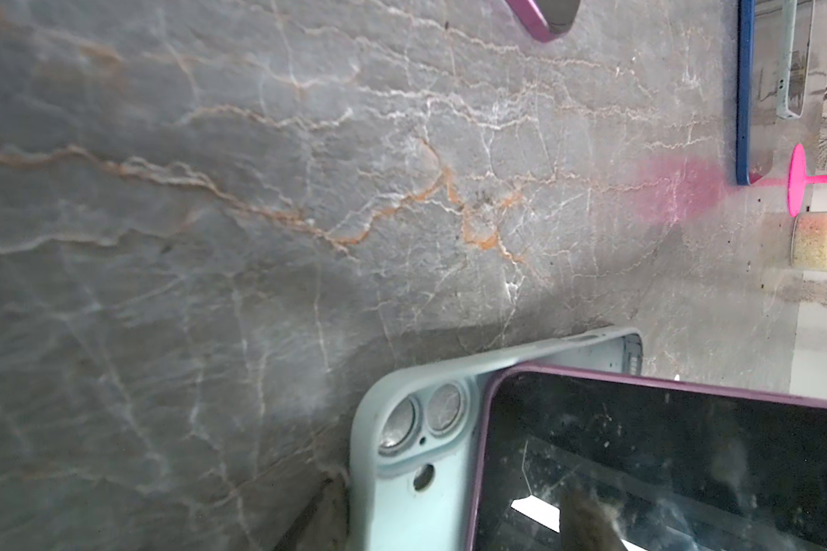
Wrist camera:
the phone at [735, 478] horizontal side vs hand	Right.
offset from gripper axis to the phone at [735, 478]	8.9 cm right, then 2.1 cm down.
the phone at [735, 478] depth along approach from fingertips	2.0 cm.
